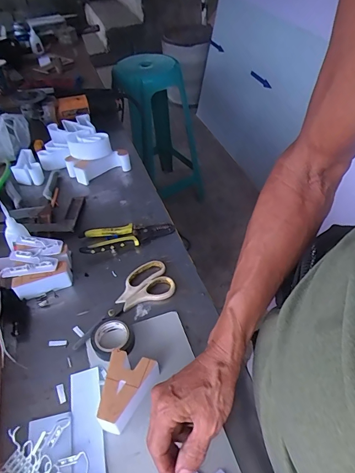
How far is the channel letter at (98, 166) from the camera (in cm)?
80.2
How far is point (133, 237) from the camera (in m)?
0.641
